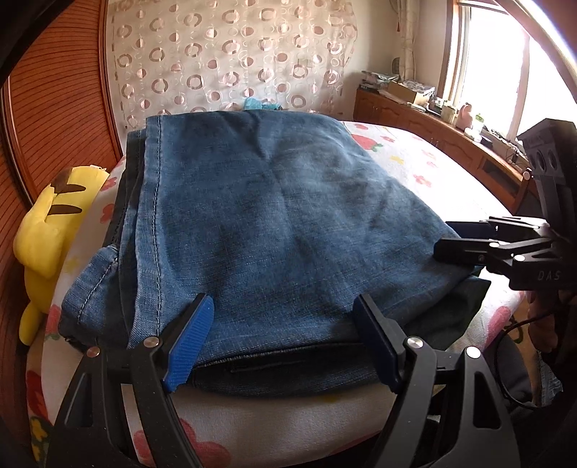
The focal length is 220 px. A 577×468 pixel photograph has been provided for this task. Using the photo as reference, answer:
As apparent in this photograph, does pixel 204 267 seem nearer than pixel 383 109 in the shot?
Yes

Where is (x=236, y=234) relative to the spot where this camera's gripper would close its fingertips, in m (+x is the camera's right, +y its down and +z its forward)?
(-0.028, -0.039, 0.001)

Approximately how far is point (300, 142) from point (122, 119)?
221.4 centimetres

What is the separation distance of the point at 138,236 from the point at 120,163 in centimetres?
25.7

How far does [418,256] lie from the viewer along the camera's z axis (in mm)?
130

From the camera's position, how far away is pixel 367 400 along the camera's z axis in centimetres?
9.1

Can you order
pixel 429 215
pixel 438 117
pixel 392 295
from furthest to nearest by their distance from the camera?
pixel 438 117, pixel 429 215, pixel 392 295

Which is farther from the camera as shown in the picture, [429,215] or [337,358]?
[429,215]

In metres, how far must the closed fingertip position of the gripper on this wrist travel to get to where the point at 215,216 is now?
0.068

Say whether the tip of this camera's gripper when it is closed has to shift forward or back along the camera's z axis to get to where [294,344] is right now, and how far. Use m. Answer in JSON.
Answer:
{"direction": "back", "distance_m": 0.039}

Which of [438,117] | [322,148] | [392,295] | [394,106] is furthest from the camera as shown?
[394,106]

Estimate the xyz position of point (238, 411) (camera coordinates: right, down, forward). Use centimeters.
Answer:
(-2.2, 8.5, 8.7)

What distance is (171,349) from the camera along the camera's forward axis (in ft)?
0.213

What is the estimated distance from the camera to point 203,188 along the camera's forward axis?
0.153 metres

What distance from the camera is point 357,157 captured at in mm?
213

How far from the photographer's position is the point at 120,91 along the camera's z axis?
1233 millimetres

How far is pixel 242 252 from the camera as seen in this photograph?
0.125m

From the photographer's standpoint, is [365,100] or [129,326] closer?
[129,326]

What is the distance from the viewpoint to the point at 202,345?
88 millimetres

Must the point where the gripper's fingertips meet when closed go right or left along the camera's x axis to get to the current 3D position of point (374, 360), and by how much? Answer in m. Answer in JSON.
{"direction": "right", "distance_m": 0.037}

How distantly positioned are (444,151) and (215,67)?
1930 millimetres

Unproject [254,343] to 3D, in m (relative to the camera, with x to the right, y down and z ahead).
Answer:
(-0.013, 0.046, 0.092)

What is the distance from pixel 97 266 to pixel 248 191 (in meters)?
0.116

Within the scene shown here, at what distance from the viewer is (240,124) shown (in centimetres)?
19.3

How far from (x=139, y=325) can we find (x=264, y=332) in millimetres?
58

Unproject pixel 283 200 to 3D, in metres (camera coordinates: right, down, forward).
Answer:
(0.000, -0.029, 0.155)

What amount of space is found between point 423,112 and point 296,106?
1163 millimetres
